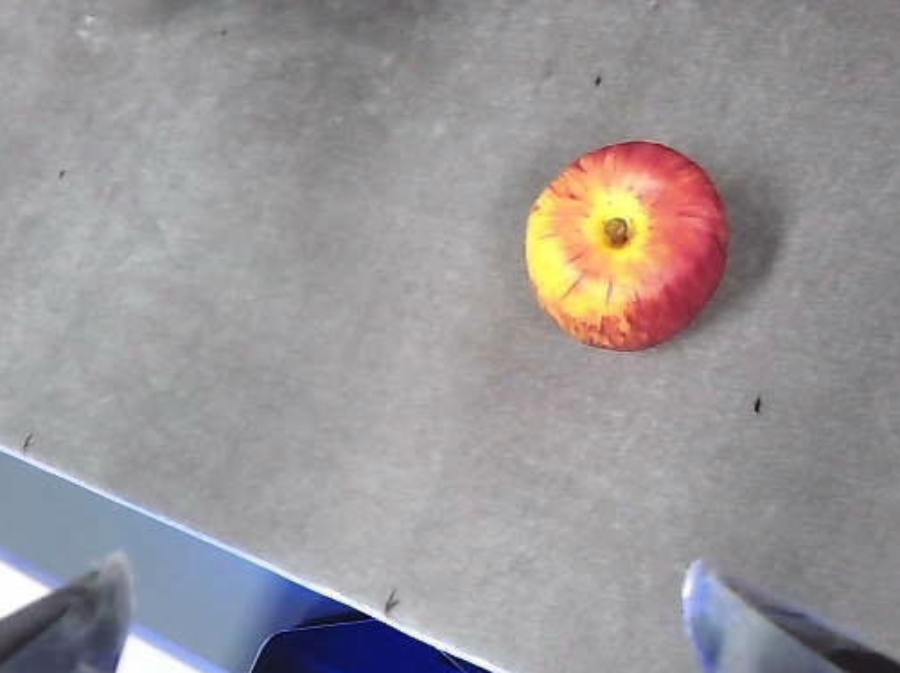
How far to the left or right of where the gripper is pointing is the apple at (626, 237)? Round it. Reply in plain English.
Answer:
My estimate is 7 centimeters right.
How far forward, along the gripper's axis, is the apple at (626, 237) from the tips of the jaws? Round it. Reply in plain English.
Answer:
It's 17 centimeters.
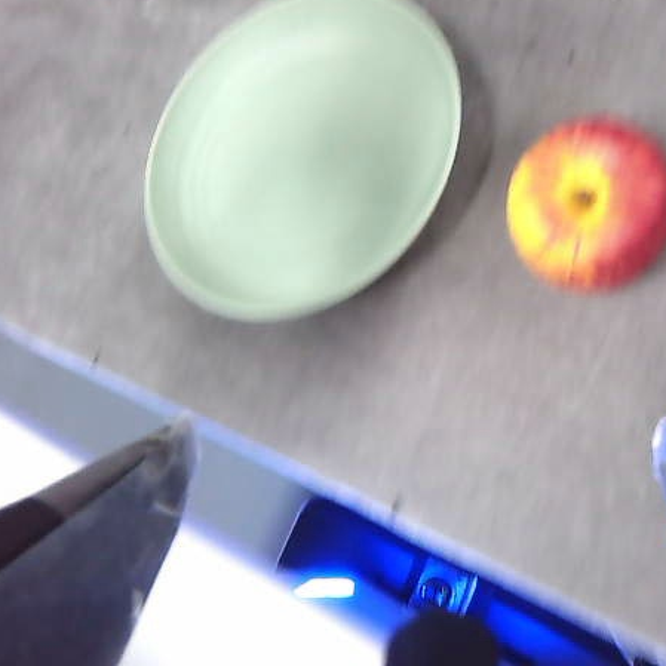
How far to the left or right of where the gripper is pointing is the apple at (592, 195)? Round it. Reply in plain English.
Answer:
My estimate is 7 centimeters right.
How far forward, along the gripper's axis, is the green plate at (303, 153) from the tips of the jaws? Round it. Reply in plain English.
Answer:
It's 30 centimeters.
